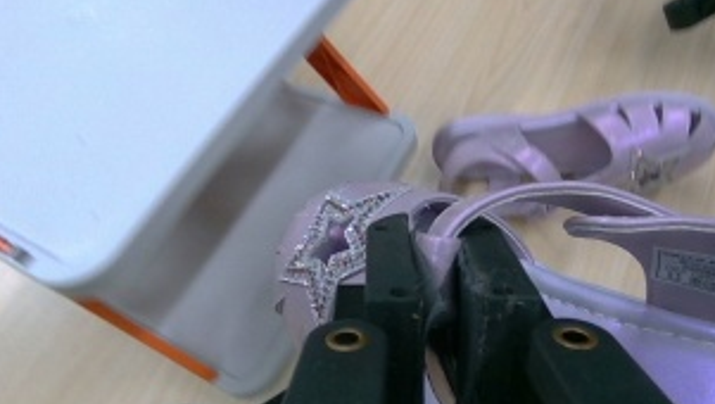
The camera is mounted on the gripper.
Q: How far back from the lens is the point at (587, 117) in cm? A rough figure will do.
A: 31 cm.
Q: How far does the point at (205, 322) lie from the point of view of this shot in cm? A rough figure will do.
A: 35 cm.
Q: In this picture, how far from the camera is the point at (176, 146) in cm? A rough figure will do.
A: 22 cm.
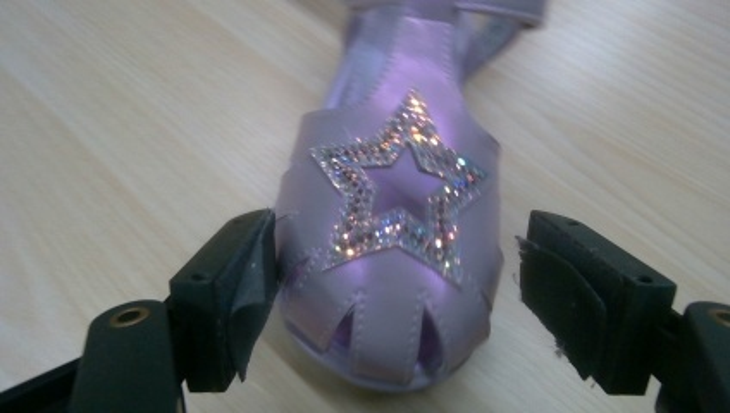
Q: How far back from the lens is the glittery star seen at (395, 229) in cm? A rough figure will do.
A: 8 cm.
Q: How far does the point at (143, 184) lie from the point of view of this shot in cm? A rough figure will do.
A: 14 cm.
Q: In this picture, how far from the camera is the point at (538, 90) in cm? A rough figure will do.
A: 17 cm.
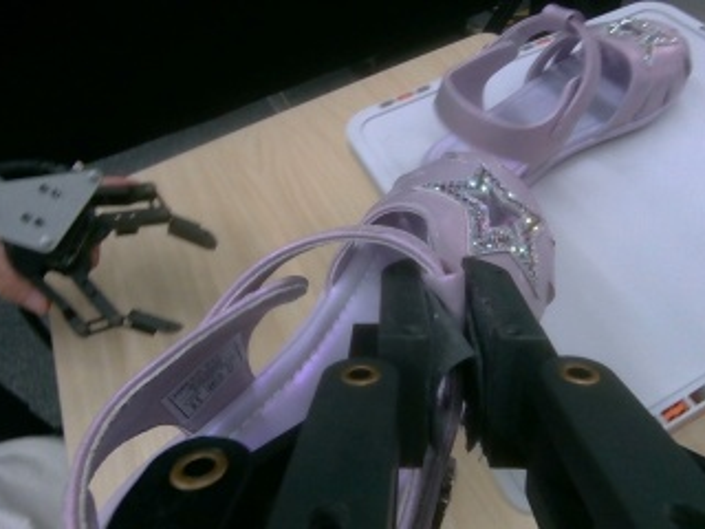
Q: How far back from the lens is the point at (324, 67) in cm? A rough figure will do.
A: 67 cm.
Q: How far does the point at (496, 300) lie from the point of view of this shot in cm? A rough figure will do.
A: 9 cm.
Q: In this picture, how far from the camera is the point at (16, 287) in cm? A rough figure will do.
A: 36 cm.
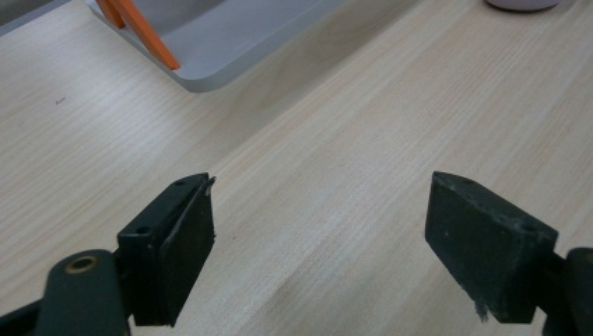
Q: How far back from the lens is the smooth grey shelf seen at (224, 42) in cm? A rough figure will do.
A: 24 cm.
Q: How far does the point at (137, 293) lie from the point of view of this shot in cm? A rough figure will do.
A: 7 cm.
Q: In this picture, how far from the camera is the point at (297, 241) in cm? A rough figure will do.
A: 14 cm.
